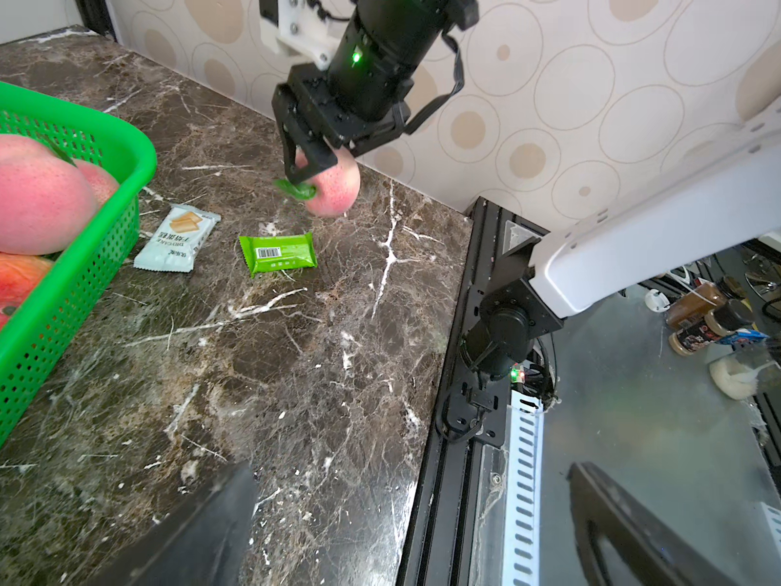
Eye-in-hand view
wrist view, fingers at the bright green perforated plastic basket seen at (66, 127), up or down?
Answer:
Up.
Is the gap between the fingertips and the green wrapper seen at (277, 253) smaller than 0.7 meters? Write 1 for yes and 0 for no.
Answer:
1
how far in front of the tool tip is the bright green perforated plastic basket seen at (66, 127), along the approach
No need to be exact.
Answer:
0.28 meters.
From the jaws, how far left or right is the bright green perforated plastic basket seen at (66, 127)? No need to be exact.
Answer:
Left 0.32 meters.
